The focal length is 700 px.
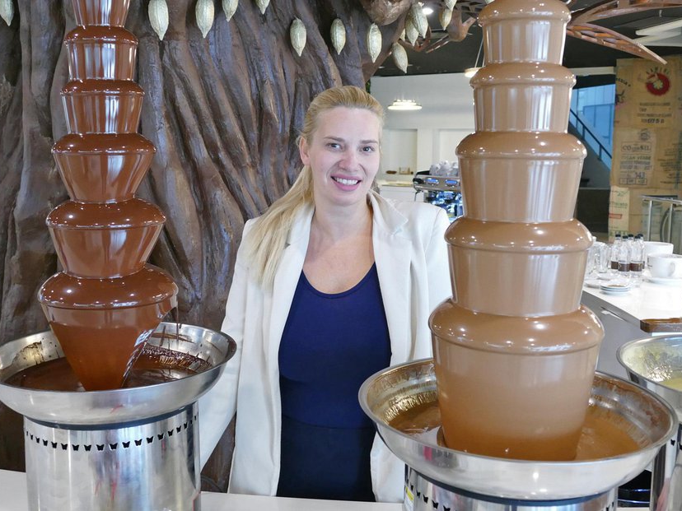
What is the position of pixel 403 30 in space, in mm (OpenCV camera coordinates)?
(298, -1084, 3365)

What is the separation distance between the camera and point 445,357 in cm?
73

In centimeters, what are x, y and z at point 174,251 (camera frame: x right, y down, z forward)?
(-66, -2, 275)

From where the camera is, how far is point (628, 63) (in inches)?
393

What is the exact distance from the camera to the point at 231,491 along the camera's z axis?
170 cm

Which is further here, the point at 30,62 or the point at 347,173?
the point at 30,62

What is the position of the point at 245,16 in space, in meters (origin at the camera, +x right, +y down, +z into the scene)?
(-0.38, -0.95, 2.79)

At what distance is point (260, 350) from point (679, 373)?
96cm

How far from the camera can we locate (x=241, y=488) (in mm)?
1660

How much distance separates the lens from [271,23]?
2.89 metres

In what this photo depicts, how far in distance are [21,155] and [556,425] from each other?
9.16ft

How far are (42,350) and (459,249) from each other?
2.36ft

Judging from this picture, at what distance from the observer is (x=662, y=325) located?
284cm

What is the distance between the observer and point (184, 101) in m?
2.67

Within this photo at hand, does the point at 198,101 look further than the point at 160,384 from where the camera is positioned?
Yes

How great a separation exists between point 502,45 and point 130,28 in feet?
7.10

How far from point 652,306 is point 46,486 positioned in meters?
3.09

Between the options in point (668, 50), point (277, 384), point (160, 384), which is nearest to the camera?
point (160, 384)

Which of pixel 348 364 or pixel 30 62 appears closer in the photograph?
pixel 348 364

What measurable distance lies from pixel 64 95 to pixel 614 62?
11477mm

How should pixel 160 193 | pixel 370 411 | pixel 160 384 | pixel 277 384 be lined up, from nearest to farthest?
1. pixel 370 411
2. pixel 160 384
3. pixel 277 384
4. pixel 160 193

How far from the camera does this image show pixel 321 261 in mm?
1756

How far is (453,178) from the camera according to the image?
321 inches
